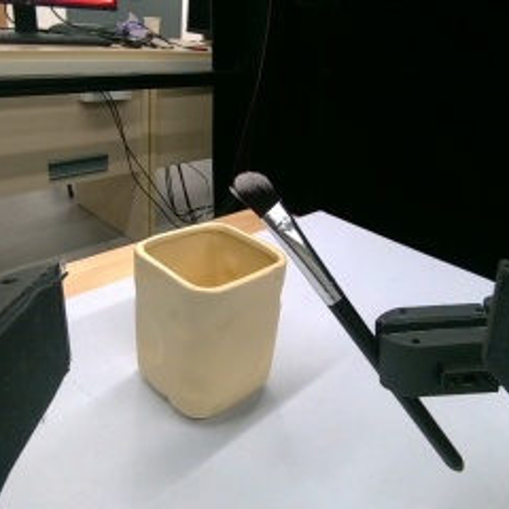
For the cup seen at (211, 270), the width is ninety-seven millimetres.
